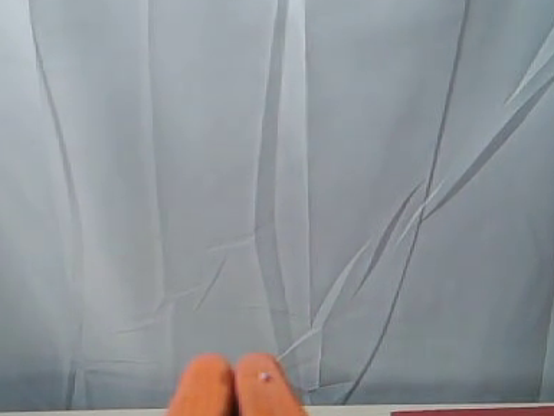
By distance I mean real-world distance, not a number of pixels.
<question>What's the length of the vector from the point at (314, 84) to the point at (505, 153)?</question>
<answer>~0.202 meters</answer>
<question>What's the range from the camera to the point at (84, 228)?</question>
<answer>~0.693 meters</answer>
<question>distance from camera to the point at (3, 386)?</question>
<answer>~0.730 meters</answer>
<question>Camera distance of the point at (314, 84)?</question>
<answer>~0.678 meters</answer>
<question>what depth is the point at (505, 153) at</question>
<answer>~0.718 meters</answer>
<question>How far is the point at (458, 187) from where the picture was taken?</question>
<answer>~0.723 meters</answer>
